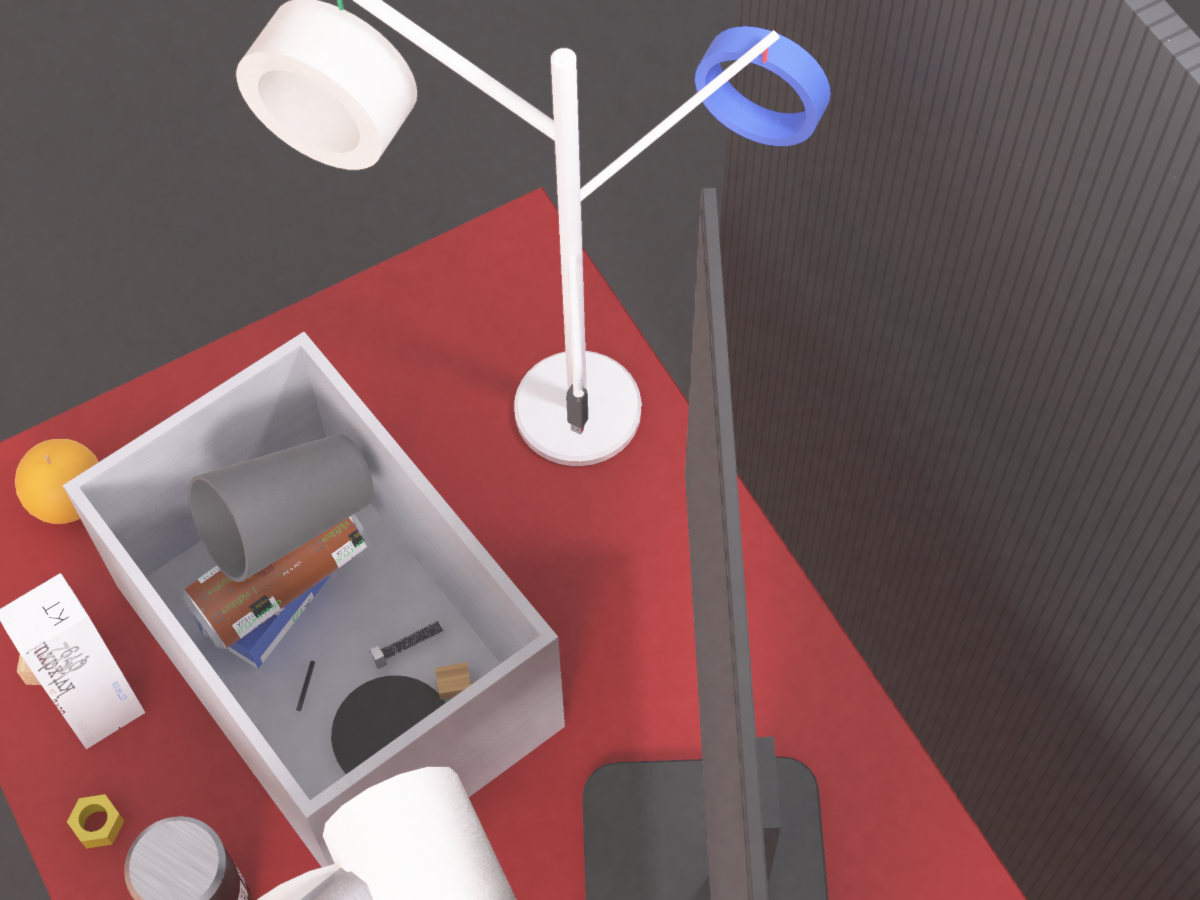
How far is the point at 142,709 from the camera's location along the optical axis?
4.864ft

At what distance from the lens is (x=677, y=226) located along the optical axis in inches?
96.15

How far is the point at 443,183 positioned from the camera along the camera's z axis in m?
2.48

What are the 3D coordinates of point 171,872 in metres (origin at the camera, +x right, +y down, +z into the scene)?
(-0.278, 0.274, 1.309)

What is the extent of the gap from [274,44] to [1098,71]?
51.2 centimetres

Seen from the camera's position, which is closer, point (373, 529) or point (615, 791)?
point (615, 791)

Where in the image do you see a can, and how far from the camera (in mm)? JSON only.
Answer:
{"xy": [270, 585], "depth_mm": 1444}

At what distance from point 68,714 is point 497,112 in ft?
4.22

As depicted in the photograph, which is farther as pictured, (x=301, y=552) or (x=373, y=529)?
(x=373, y=529)

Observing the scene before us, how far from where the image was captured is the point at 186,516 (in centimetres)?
151.1

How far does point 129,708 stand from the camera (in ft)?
4.82

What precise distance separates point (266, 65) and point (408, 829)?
1.647 feet

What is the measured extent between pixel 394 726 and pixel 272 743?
0.295 ft

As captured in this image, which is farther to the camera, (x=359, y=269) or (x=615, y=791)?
(x=359, y=269)

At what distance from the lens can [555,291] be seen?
5.443 ft

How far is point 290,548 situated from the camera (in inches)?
55.06

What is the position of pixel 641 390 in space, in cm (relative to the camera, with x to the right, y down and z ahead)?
(3.3, -4.8, 161.4)

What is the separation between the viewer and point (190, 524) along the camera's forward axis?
4.999 ft
